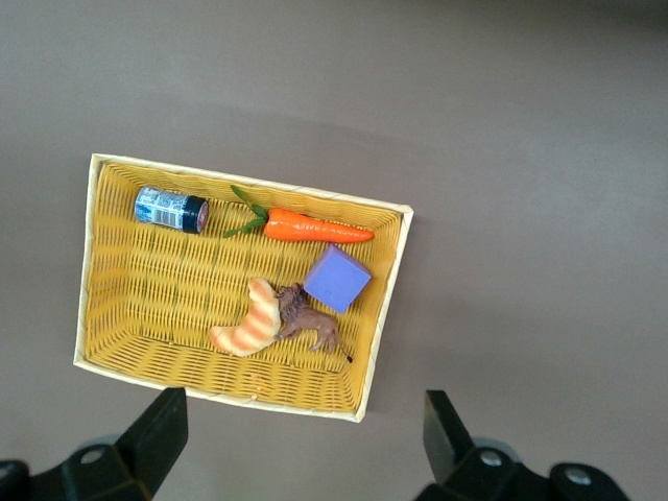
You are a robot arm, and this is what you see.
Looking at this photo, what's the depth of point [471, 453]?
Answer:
Estimated at 108 mm.
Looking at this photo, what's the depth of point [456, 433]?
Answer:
Estimated at 118 mm.
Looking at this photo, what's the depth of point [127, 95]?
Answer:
Estimated at 532 mm.
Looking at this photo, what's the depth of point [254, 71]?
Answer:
Estimated at 529 mm.
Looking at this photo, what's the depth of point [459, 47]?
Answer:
Estimated at 525 mm.
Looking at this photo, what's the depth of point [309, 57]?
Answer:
Estimated at 526 mm.
